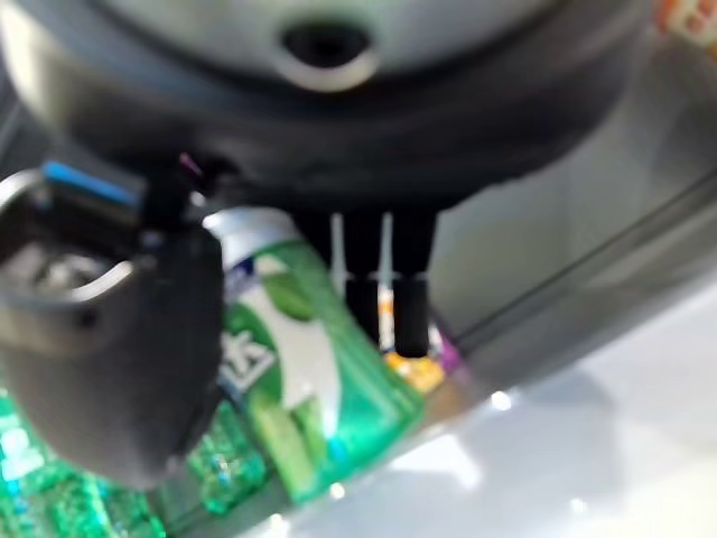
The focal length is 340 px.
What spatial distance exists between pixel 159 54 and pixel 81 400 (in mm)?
51

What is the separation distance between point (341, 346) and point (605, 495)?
54 millimetres

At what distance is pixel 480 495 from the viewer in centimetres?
6.1

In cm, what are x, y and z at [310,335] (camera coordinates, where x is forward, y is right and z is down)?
(7.8, -1.1, 1.3)

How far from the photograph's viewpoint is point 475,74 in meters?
0.046

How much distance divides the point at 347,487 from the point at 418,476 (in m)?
0.016

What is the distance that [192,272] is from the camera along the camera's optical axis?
51mm

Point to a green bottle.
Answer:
[298, 360]

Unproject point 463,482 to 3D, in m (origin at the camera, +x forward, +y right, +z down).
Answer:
(0.062, 0.020, 0.037)

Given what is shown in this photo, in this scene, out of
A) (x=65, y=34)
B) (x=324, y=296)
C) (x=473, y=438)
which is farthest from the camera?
(x=324, y=296)

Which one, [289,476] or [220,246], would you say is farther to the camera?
[289,476]

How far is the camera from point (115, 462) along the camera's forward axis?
60 mm

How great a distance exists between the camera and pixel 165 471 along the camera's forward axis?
0.067m

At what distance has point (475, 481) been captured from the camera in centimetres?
6.2

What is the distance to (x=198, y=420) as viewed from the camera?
0.212 feet

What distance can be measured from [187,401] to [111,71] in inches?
2.02

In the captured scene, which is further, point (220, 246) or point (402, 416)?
point (402, 416)

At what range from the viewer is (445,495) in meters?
0.063
